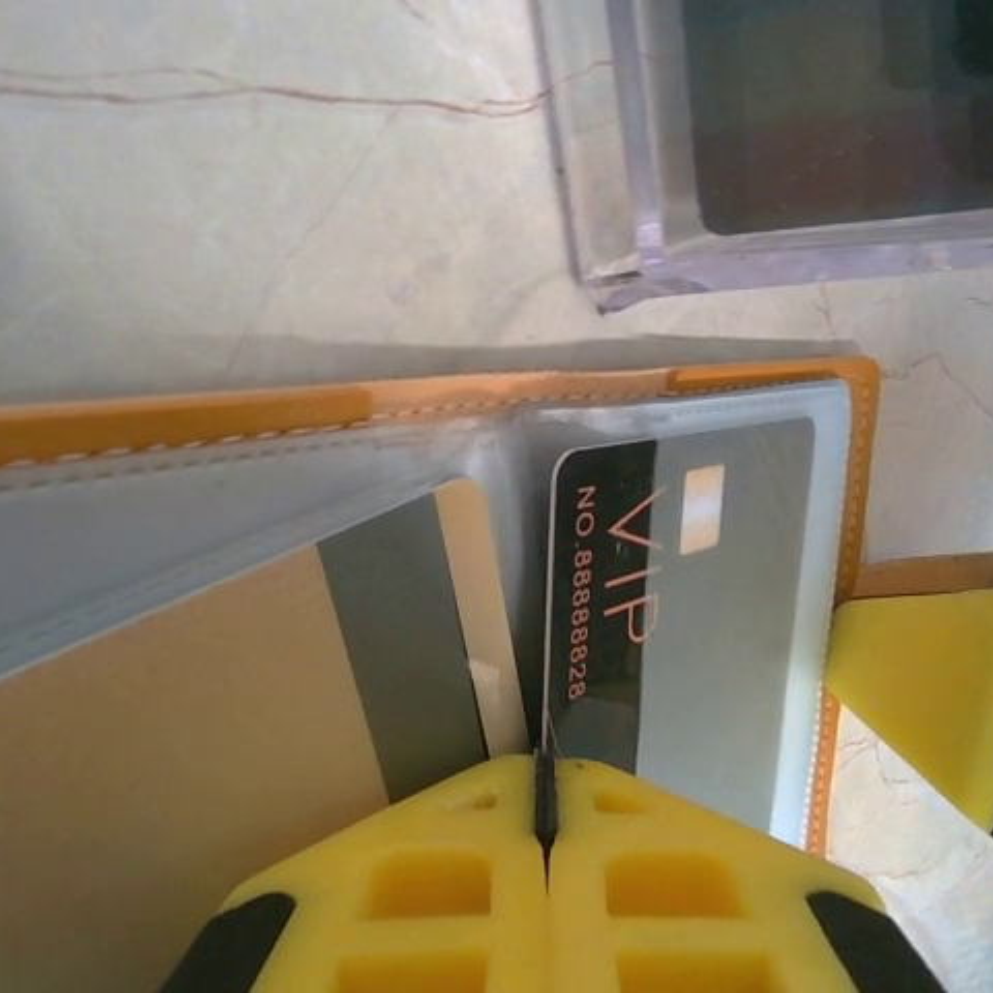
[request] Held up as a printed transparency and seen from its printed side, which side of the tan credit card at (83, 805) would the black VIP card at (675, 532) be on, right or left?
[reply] right
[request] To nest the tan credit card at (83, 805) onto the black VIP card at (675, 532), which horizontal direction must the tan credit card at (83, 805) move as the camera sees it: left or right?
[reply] right
